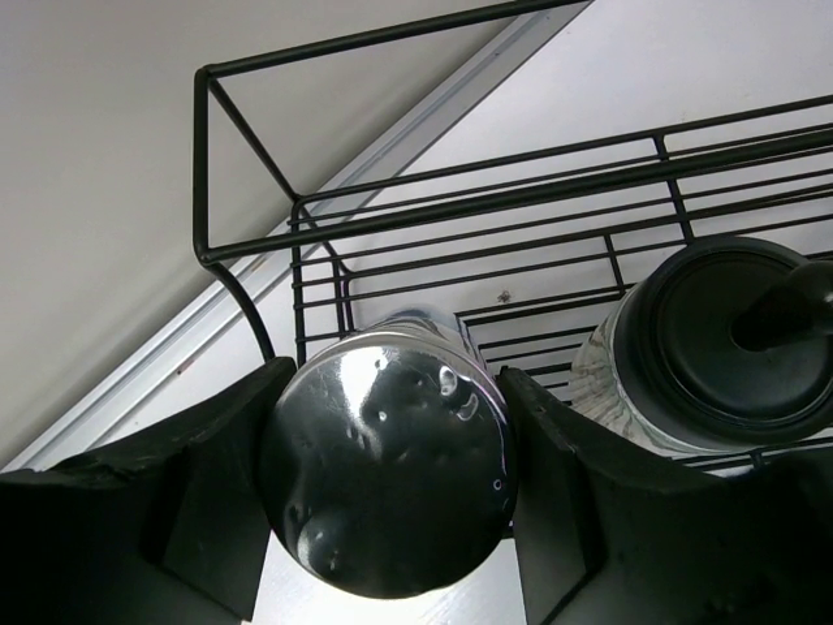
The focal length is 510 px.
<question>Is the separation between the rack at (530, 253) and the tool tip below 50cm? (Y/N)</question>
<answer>Y</answer>
